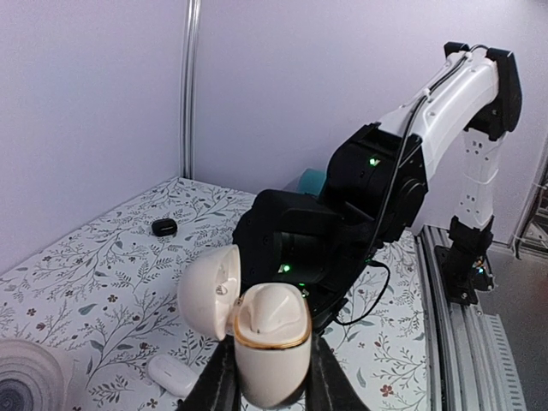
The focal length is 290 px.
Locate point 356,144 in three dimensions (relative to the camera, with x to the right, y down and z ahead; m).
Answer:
(0.076, -0.051, 0.249)

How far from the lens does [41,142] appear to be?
0.42 metres

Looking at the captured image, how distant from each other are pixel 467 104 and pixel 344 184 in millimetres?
161

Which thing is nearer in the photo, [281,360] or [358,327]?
[281,360]

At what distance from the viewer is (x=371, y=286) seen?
0.49 meters

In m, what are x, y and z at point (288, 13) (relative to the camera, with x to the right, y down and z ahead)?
(0.045, -0.484, 0.644)

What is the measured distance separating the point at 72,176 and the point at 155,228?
215 mm

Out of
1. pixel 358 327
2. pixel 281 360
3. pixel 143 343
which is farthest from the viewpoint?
pixel 358 327

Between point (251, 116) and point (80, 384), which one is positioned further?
point (251, 116)

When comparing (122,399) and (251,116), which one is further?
(251,116)

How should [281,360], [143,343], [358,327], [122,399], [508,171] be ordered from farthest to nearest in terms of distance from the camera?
[508,171] > [358,327] > [143,343] > [122,399] > [281,360]

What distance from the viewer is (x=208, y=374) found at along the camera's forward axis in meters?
0.07

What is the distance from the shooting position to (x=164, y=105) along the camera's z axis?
74.5 cm

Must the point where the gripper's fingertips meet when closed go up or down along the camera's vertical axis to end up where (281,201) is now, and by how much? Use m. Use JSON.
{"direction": "up", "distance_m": 0.052}

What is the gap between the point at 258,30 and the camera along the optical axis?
687mm

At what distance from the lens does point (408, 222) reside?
217 millimetres

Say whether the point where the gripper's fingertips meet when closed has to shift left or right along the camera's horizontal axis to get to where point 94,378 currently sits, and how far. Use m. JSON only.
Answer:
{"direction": "left", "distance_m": 0.214}

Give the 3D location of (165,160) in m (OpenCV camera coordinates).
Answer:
(-0.311, -0.121, 0.816)

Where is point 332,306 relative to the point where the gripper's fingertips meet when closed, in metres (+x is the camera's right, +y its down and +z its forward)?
(0.057, 0.048, 0.167)

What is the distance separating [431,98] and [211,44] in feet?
2.28

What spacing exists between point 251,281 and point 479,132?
1.201 feet

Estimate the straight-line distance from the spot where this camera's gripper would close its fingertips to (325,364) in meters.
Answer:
0.03

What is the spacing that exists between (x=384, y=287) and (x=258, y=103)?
56.2cm

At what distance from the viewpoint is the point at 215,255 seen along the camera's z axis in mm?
88

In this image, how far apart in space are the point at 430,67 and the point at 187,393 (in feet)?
2.55

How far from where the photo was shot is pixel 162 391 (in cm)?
27.2

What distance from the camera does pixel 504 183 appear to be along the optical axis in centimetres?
60.1
